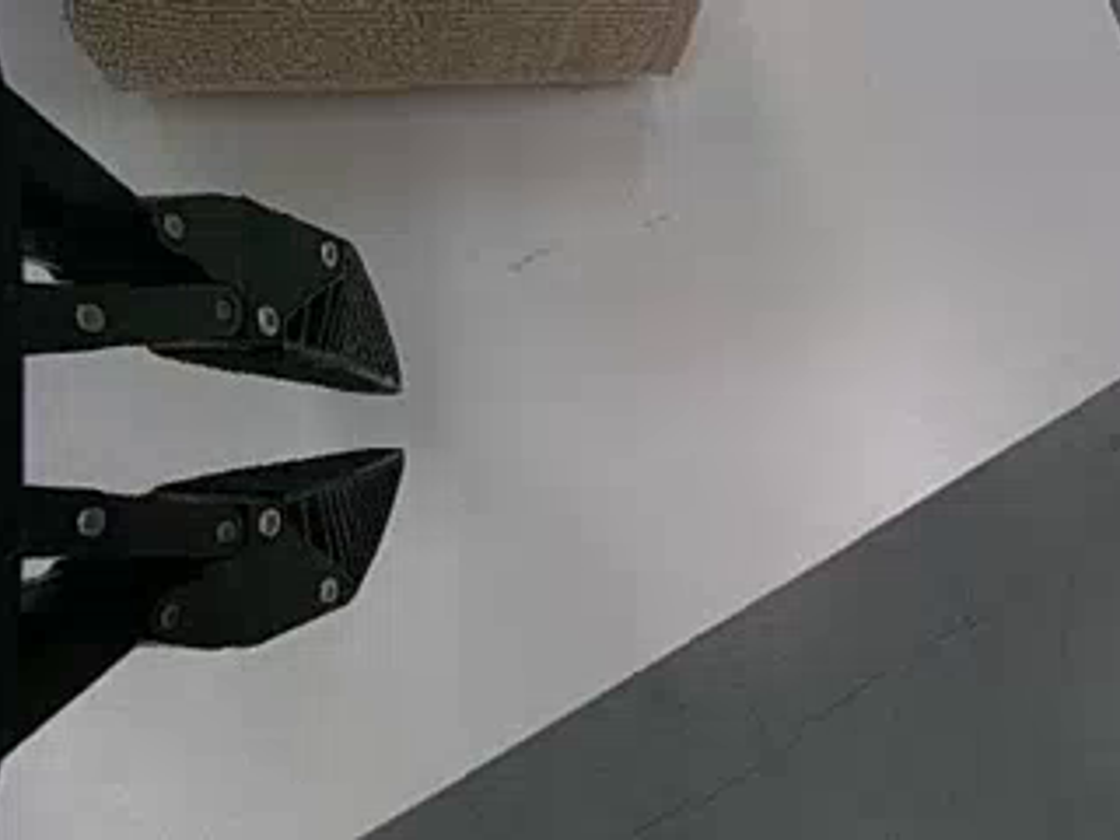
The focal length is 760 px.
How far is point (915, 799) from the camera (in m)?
1.199
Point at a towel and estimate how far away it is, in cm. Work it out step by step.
Position in the image: (386, 40)
Edges: (85, 47), (684, 47)
Size in the image = 684 - 85 = 599 px
Real size ≈ 16.9 cm
Distance from the camera = focal length × real size / size in the image = 760 × 16.9 / 599 = 21.4 cm
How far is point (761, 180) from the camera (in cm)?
28.8
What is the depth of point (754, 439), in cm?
27.3
